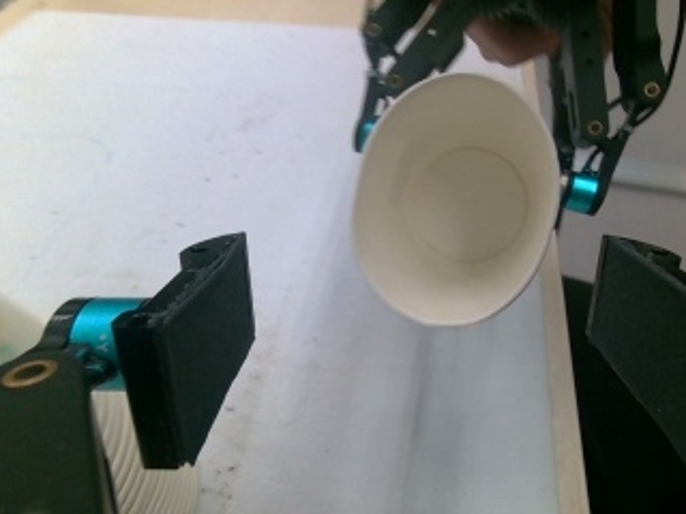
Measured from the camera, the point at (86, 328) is 8 cm away.
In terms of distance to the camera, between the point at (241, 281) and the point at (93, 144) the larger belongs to the point at (93, 144).
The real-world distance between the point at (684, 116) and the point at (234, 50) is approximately 125 cm.
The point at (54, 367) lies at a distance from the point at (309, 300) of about 20 cm.
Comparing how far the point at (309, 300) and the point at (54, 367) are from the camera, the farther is the point at (309, 300).
